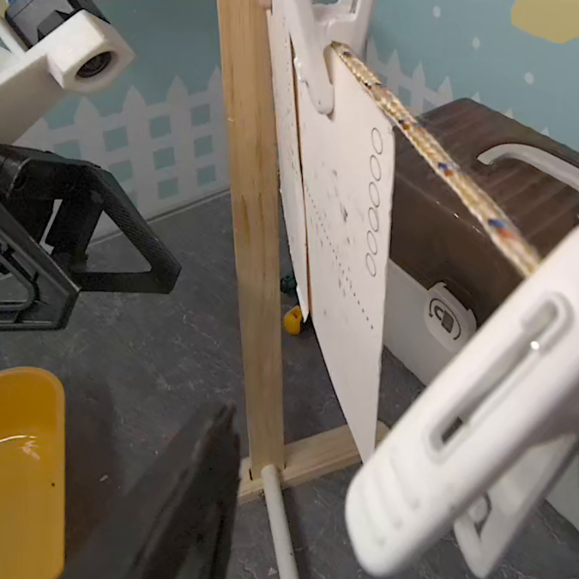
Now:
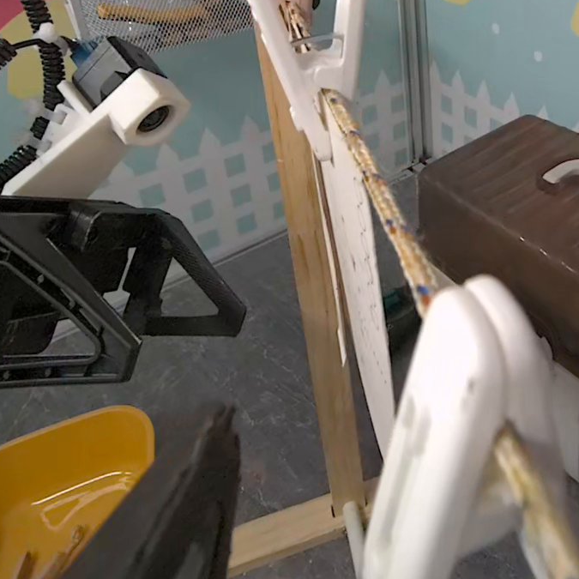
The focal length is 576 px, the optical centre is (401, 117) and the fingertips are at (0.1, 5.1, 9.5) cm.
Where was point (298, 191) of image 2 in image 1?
[247, 152]
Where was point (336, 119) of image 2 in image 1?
[353, 72]
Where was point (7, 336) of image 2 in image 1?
out of view
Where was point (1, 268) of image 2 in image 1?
out of view
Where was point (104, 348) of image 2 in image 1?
[38, 294]
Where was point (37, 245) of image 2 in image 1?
out of view
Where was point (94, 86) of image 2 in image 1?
[31, 24]
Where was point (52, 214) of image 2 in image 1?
out of view
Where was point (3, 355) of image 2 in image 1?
out of view
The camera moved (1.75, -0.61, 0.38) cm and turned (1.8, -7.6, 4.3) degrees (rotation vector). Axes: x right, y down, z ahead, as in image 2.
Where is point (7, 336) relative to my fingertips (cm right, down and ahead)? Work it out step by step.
Same point in image 1: out of view, so can't triangulate
Estimated depth ≈ 24.4 cm
Right of the camera ≈ -16.7 cm
Down from the camera ≈ 8.7 cm
Offset = (right, down, depth) − fingertips = (-16.7, 8.7, 24.4) − (0.1, 5.1, 9.5) = (-16.8, 3.6, 14.9) cm
Between the fingers? no
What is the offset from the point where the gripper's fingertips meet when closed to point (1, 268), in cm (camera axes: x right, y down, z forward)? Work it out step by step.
Same point in image 1: out of view, so can't triangulate
Estimated depth ≈ 22.9 cm
Right of the camera ≈ -15.9 cm
Down from the camera ≈ 5.6 cm
Offset = (right, down, depth) − fingertips = (-15.9, 5.6, 22.9) − (0.1, 5.1, 9.5) = (-16.0, 0.5, 13.4) cm
Between the fingers? no
